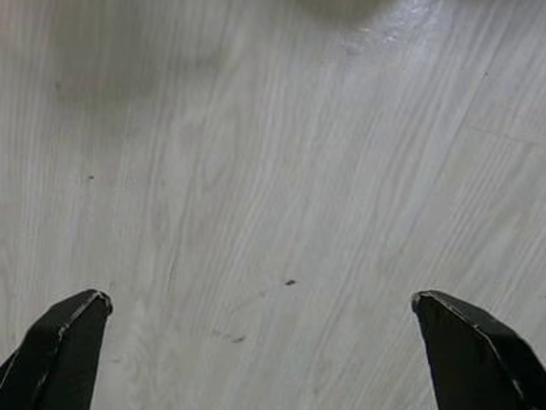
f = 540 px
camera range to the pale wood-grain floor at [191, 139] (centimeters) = 39.9
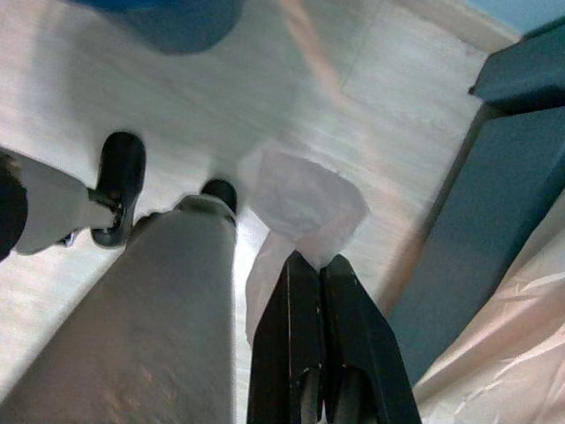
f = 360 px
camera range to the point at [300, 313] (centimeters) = 7.3
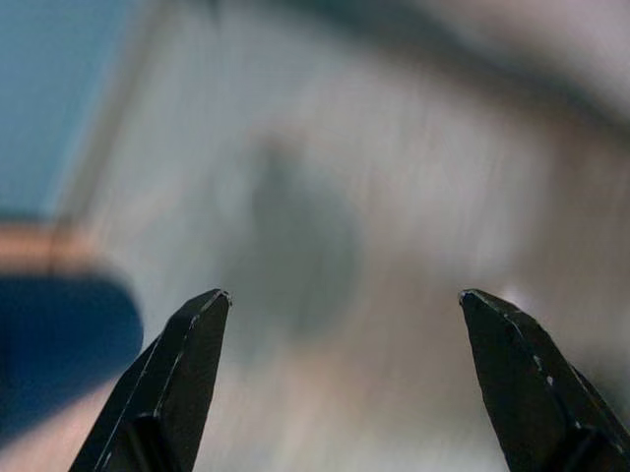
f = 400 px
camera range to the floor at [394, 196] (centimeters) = 54.5
